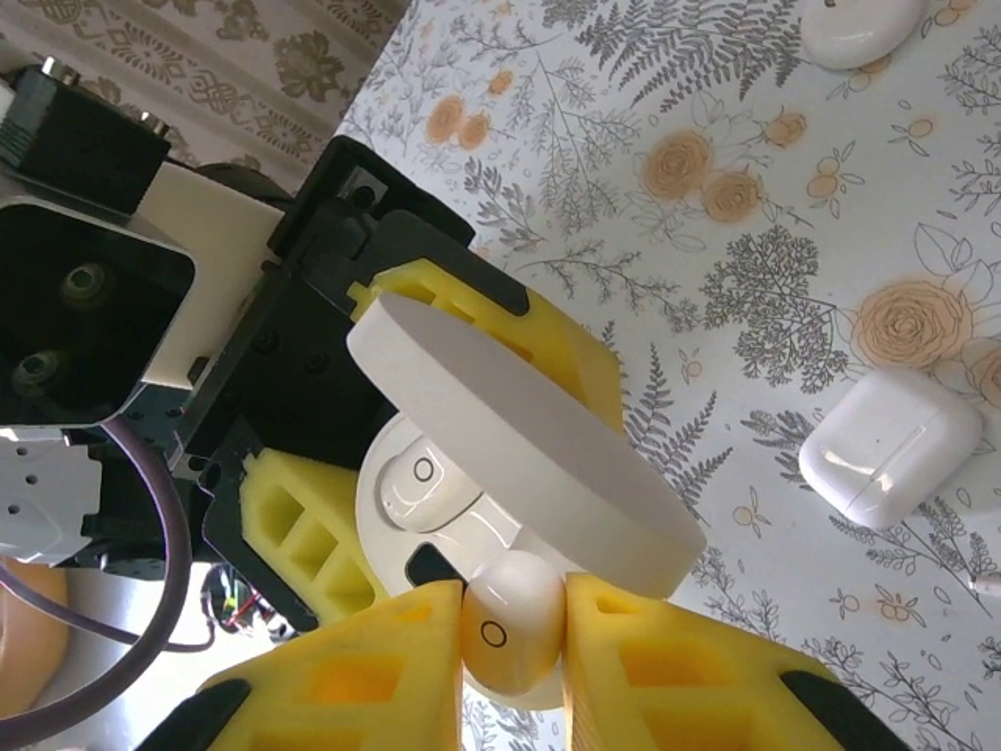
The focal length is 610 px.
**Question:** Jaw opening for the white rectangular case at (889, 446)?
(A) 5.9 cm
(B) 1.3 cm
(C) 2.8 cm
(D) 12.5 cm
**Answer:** (A)

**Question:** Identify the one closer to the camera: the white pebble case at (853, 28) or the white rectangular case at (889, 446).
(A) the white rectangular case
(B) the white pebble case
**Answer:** (A)

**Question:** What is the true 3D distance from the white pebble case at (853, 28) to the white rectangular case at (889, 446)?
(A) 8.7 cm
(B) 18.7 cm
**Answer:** (B)

